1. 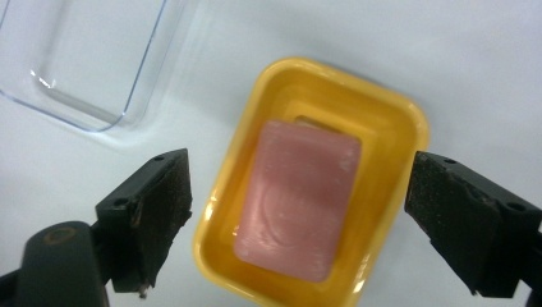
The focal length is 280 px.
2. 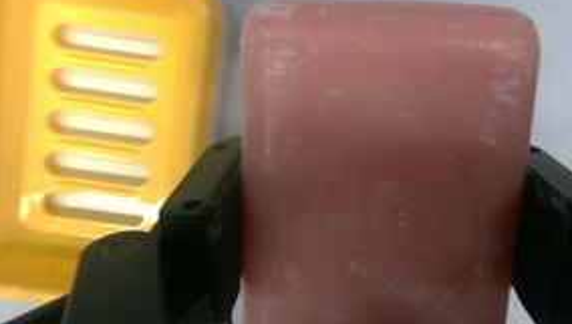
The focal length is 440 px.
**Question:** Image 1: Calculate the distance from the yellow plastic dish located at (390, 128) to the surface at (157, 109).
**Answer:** Taking depth into account, the yellow plastic dish located at (390, 128) and the surface at (157, 109) are 5.8 inches apart.

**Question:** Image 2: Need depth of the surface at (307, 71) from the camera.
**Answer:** From where the picture was taken, the surface at (307, 71) is about 2.6 inches away.

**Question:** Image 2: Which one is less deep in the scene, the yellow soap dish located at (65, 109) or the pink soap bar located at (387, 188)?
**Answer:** Between the yellow soap dish located at (65, 109) and the pink soap bar located at (387, 188), the lens is nearest to the pink soap bar.

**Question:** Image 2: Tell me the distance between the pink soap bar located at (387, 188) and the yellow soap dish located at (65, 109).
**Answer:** The direct distance between the pink soap bar located at (387, 188) and the yellow soap dish located at (65, 109) works out to 6.2 inches.

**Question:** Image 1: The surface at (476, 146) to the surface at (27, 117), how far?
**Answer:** The surface at (476, 146) and the surface at (27, 117) are 12.0 inches apart.

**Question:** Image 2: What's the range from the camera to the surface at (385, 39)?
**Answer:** The camera sees the surface at (385, 39) at a depth of 2.5 inches.

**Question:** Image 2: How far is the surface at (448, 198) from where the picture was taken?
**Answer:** The surface at (448, 198) lies at roughly 2.7 inches from the camera.

